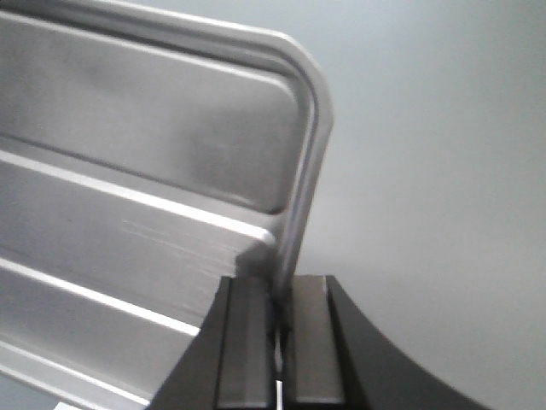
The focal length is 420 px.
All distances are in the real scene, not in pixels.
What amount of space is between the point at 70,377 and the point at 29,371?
0.63 inches

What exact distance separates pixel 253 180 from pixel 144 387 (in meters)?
0.083

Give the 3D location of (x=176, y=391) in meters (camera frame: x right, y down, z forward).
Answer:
(-0.015, 0.032, 0.069)

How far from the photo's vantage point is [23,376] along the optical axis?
151 mm

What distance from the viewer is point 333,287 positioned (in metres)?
0.105

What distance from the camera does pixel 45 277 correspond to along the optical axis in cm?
14.3

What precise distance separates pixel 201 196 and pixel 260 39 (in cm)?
4.7

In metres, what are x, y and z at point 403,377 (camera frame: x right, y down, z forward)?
(0.022, 0.030, 0.069)

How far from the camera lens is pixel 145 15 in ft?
0.350

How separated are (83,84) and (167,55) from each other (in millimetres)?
29

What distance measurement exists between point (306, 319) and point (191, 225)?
0.047 metres

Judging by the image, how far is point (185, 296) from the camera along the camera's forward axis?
0.131m

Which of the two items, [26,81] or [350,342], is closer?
[350,342]

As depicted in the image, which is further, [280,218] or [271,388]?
[280,218]

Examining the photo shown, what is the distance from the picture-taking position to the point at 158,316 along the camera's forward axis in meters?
0.135

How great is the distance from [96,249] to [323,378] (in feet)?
0.284

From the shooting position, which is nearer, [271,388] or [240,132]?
[271,388]

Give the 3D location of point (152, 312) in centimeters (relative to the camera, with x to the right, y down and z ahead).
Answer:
(-3.8, 3.8, 13.5)

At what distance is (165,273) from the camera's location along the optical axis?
5.10 inches

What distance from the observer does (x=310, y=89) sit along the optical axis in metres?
0.099

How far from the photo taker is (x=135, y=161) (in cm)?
12.4
